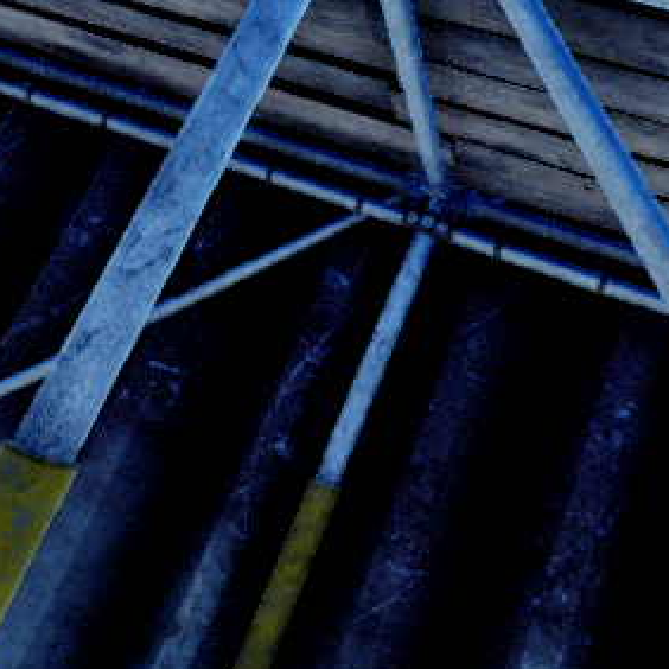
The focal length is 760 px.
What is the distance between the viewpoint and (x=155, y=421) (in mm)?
2762

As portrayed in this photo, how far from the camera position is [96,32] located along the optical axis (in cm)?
244

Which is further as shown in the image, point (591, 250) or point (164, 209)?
point (591, 250)

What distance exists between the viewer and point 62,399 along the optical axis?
0.99 m

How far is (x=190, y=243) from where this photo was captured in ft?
9.47

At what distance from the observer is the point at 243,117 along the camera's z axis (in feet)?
3.44

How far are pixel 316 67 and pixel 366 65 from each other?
0.15 m

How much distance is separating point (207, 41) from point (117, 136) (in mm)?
989

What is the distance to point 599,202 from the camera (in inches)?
82.9

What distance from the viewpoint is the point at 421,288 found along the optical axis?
9.04ft

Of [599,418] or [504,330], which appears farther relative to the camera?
[504,330]

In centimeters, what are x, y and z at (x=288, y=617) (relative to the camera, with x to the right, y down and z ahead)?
(-11, 77, 239)

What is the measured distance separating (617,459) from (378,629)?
87 centimetres

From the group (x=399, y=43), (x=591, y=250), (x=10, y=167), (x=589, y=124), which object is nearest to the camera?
(x=589, y=124)

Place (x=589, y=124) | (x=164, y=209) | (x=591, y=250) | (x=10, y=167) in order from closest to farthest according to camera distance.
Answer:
(x=589, y=124), (x=164, y=209), (x=591, y=250), (x=10, y=167)

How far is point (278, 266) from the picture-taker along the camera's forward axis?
2896 mm

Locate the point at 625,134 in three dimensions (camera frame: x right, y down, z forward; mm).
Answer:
(690, -474, 1681)

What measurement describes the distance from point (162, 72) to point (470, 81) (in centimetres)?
122

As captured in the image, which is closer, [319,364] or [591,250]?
[591,250]

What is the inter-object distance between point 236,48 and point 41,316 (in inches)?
82.2

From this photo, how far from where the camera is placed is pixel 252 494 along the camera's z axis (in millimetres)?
2600

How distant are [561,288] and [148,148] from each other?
5.46 ft

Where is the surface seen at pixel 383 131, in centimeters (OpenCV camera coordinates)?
(15, -62, 222)
